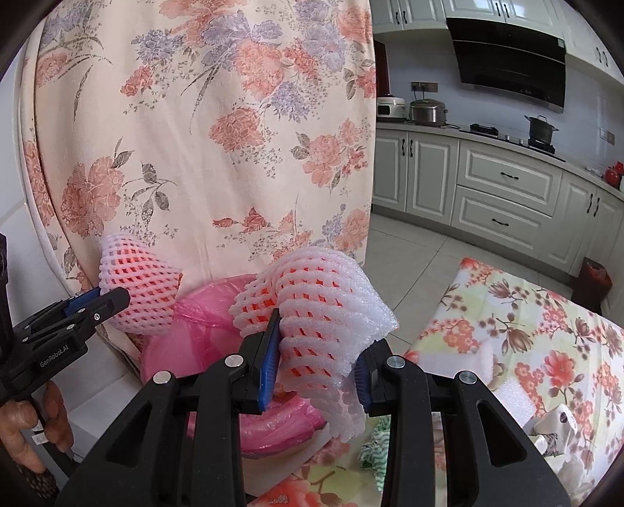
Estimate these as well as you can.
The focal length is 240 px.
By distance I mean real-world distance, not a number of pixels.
Based on this photo, what's the distance between point x=406, y=196 and point x=484, y=228? Round it.
They're about 65 cm apart.

So how far away from us is point x=417, y=110 in this picture? Round it.
140 cm from the camera.

Can you tell how far point x=271, y=432 is from the camera? Round it.
17 cm.

Looking at this photo, is point x=139, y=89 or point x=406, y=196 farther from where the picture was taken?
Point x=406, y=196 sits farther back.

